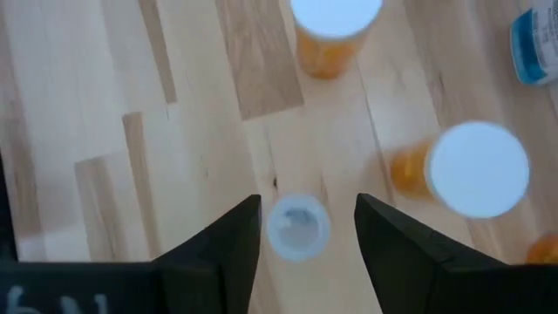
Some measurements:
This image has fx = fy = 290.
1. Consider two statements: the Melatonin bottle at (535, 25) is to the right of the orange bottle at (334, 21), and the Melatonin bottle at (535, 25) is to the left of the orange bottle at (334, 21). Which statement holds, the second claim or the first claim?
the first claim
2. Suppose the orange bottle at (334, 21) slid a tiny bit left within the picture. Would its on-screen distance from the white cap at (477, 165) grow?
yes
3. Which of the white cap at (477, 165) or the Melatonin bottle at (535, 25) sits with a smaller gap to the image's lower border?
the white cap
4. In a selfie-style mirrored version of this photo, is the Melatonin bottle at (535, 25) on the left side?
yes
